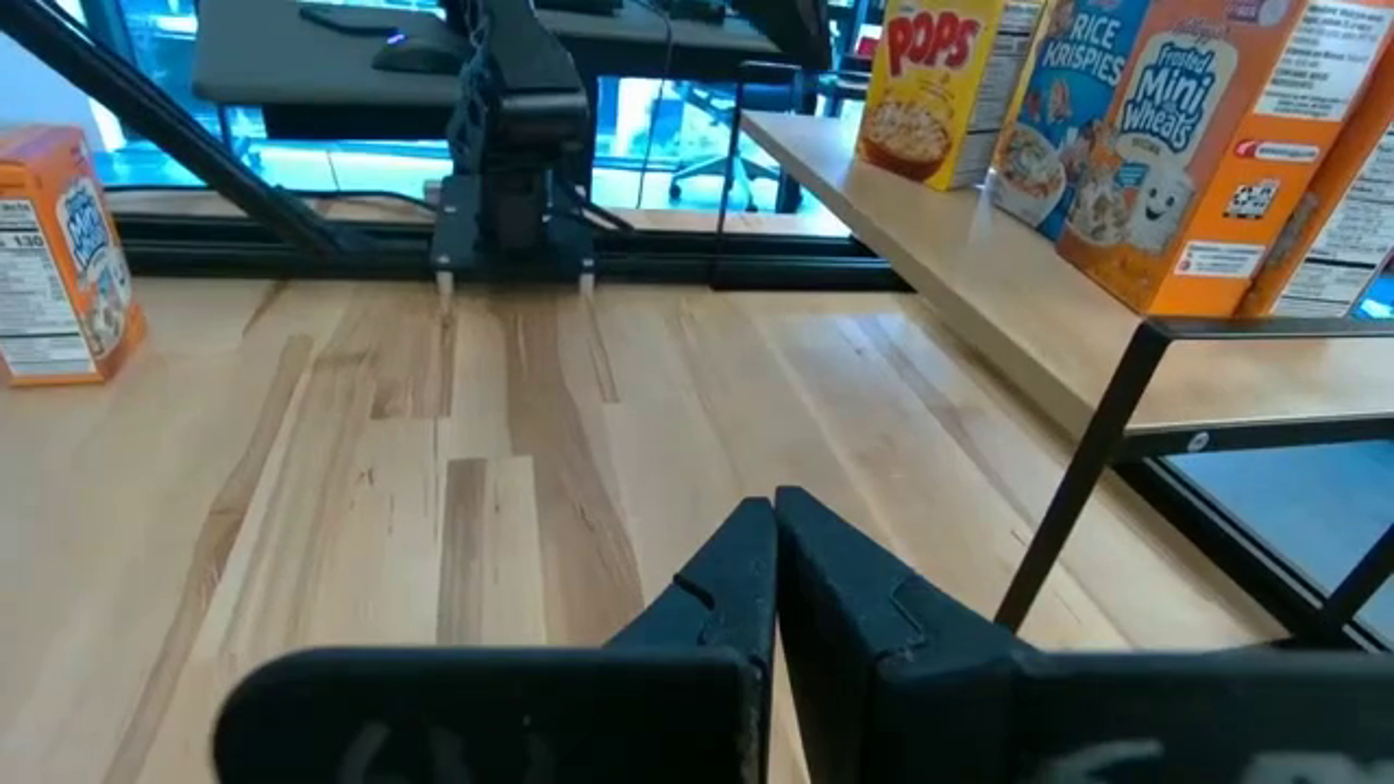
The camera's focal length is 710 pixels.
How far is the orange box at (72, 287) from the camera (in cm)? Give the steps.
Real span ≈ 13.5 cm
Opposite edges: (72, 129), (72, 382)
Apparent span = 382 - 129 = 253 px
Depth = focal length * real span / apparent span = 710 * 13.5 / 253 = 37.9 cm
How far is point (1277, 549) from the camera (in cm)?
38.5
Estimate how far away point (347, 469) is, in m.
0.363
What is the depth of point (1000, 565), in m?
0.368
